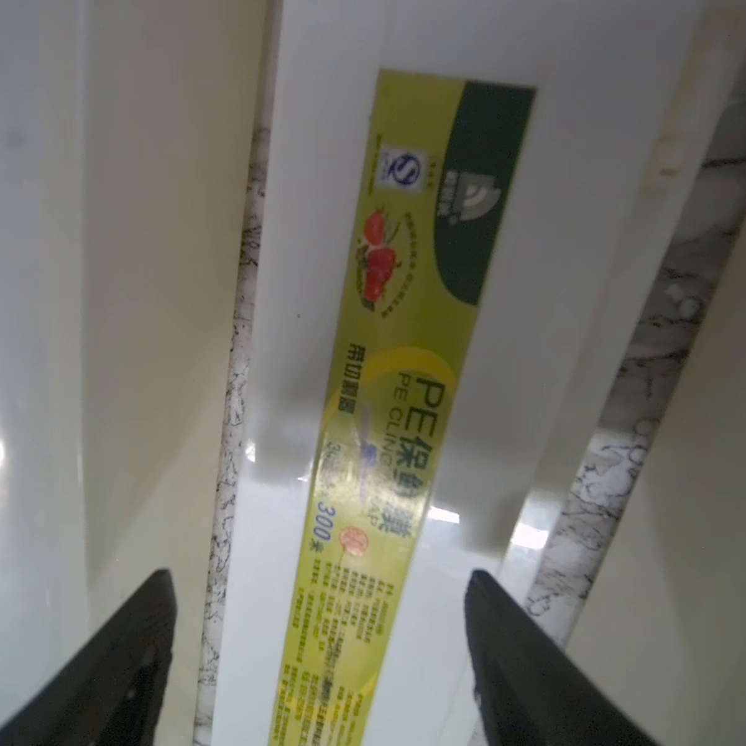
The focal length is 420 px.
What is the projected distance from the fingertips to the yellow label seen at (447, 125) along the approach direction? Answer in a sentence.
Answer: The along-axis distance from the fingertips to the yellow label seen at (447, 125) works out to 3.2 centimeters.
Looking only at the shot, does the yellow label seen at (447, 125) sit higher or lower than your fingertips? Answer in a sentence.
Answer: In the shot, the yellow label seen at (447, 125) appears higher than the fingertips.
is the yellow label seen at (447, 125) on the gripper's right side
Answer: Yes
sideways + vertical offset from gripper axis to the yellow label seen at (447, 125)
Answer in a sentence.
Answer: The gripper should go 2.4 centimeters to the right and 9.0 centimeters up.
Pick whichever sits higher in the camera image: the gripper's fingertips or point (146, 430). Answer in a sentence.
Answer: In the camera image, point (146, 430) appears higher than the gripper's fingertips.
